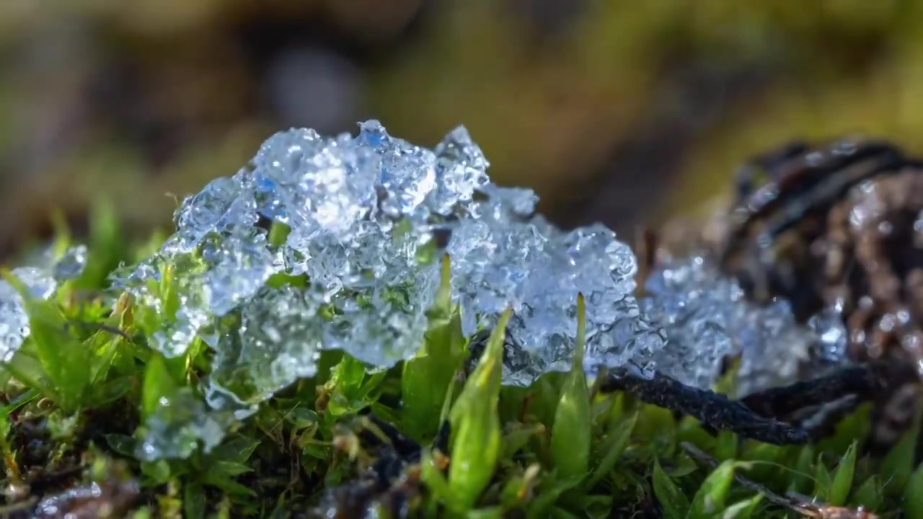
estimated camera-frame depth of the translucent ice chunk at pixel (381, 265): 5 cm.
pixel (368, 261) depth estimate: 5 cm.
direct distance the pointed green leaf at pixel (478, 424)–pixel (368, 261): 1 cm.
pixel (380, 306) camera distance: 5 cm.
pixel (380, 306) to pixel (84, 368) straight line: 1 cm.
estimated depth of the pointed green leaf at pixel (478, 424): 5 cm.
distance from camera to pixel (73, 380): 5 cm.
